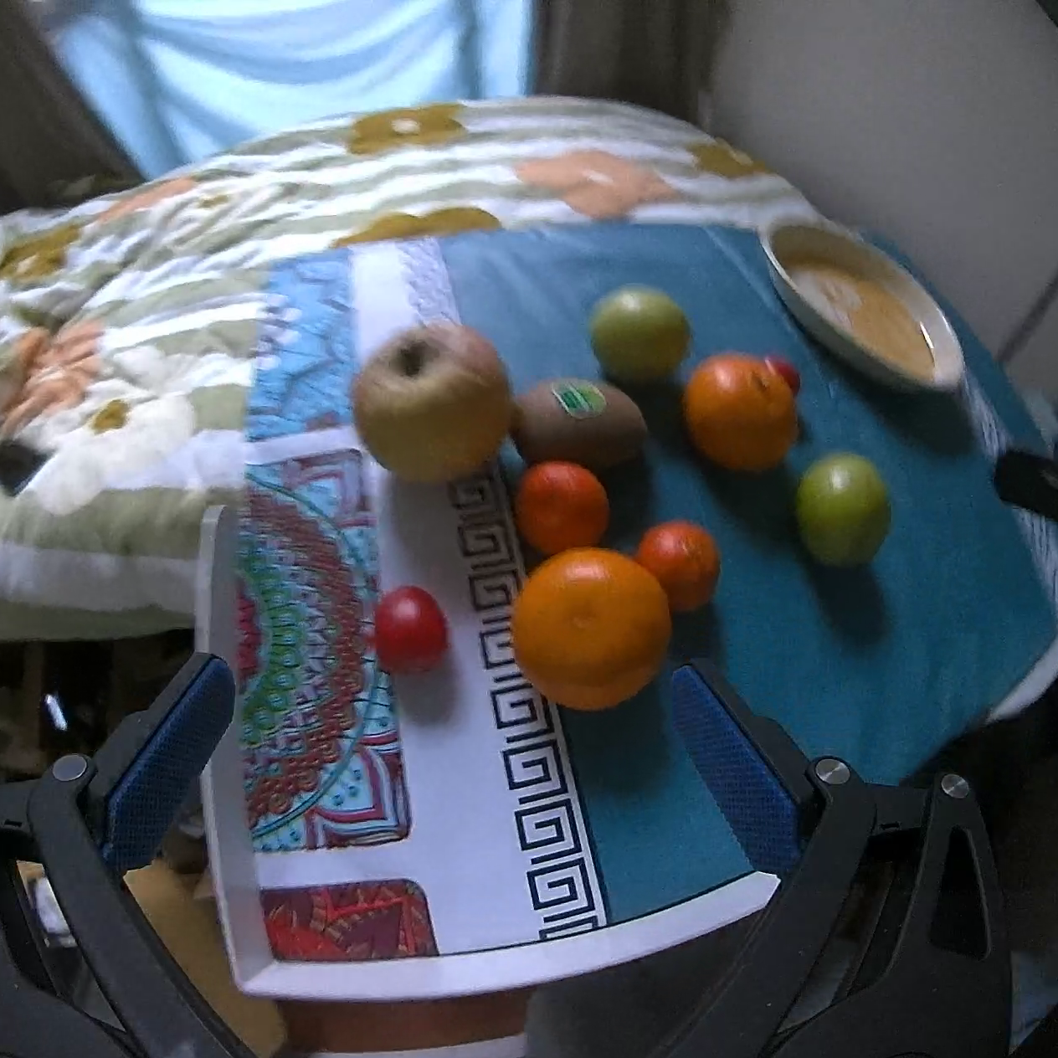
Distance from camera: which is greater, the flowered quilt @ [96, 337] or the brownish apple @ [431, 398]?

the flowered quilt

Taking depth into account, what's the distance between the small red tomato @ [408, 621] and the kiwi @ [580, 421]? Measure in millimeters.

~110 mm

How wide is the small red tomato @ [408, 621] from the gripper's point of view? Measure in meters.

~0.03 m

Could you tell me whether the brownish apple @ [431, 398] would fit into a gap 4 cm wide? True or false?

false

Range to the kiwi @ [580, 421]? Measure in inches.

~8 in

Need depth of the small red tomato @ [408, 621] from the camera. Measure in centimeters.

~19 cm

